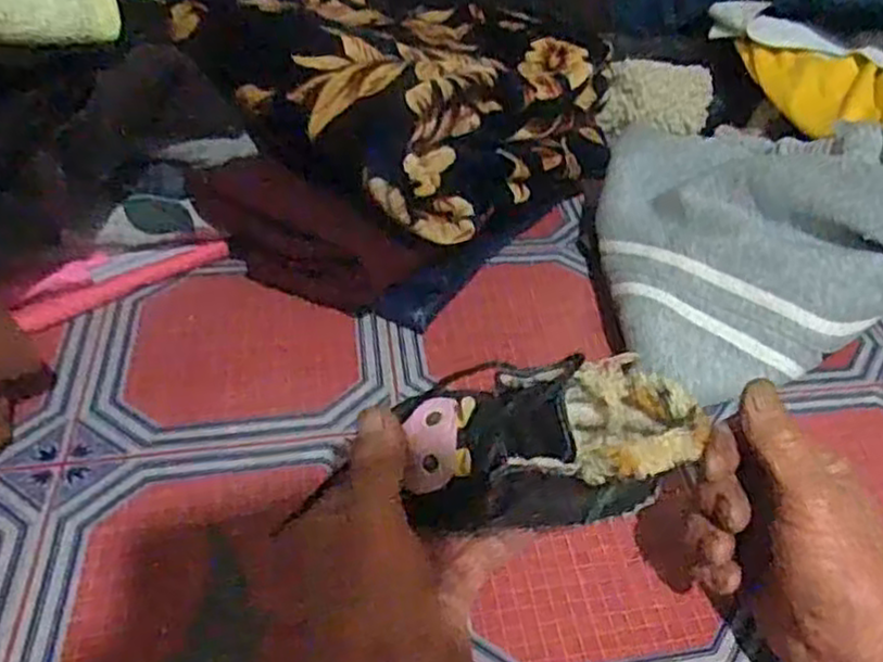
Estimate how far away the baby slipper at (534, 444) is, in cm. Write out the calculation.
Opposite edges: (411, 454), (709, 427)
True size across the view ≈ 11.9 cm
Size in the image = √((709 − 411)² + (454 − 427)²) = 299 px
Focal length ≈ 800 px
Depth = focal length × true size / size in the image = 800 × 11.9 / 299 = 31.8 cm
